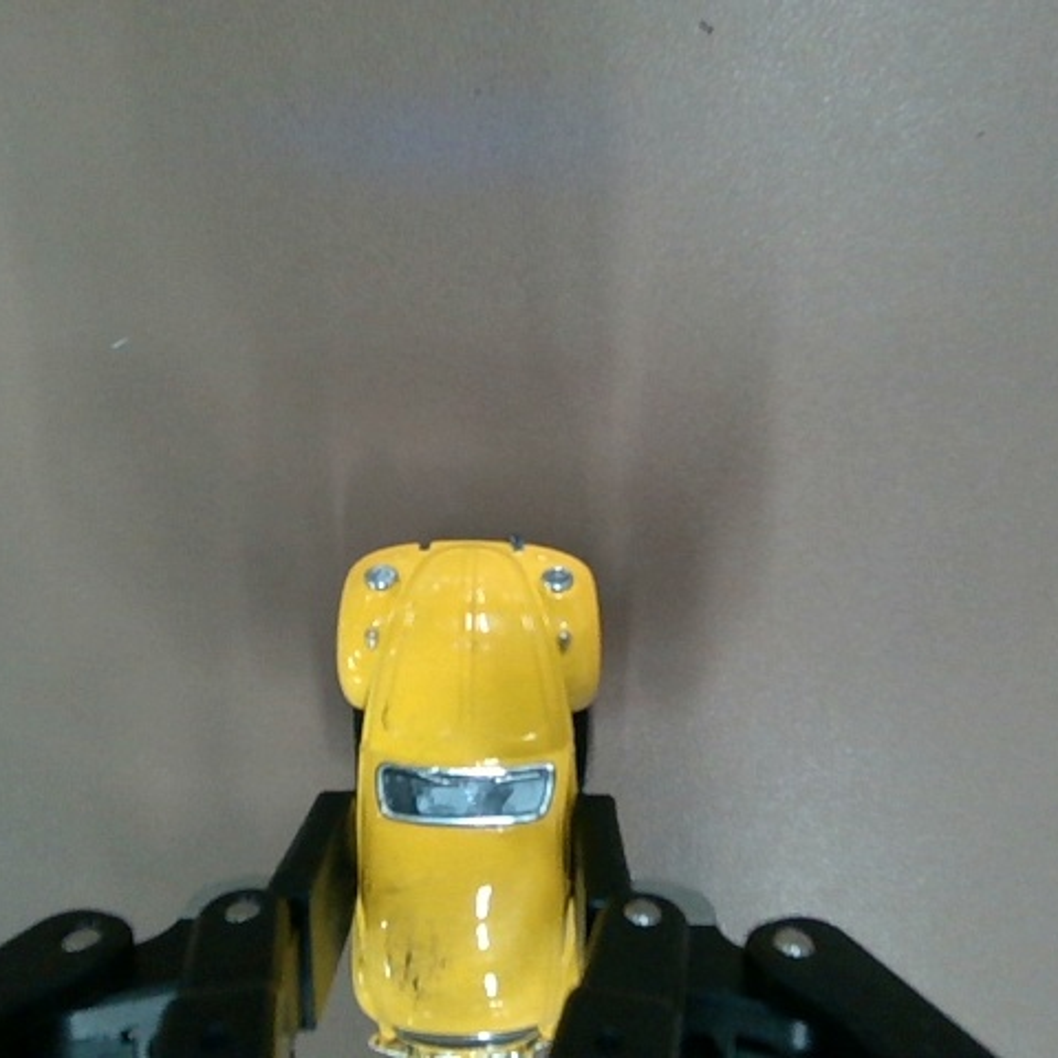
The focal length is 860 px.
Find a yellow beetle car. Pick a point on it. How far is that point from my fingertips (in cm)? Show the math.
Where the fingertips would meet: pixel (469, 842), depth ≈ 16.4 cm
Yellow beetle car: pixel (468, 638), depth ≈ 14.1 cm
Ahead = object depth - fingertip depth = 14.1 - 16.4 = -2.3 cm
Right of the fingertips ≈ 0.1 cm
Down from the fingertips ≈ -4.2 cm
Straight-line distance = √(ahead² + right² + down²) = √((-2.3)² + 0.1² + (-4.2)²) = 4.8 cm
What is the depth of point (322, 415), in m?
0.160
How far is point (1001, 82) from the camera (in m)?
0.138
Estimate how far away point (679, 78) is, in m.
0.143
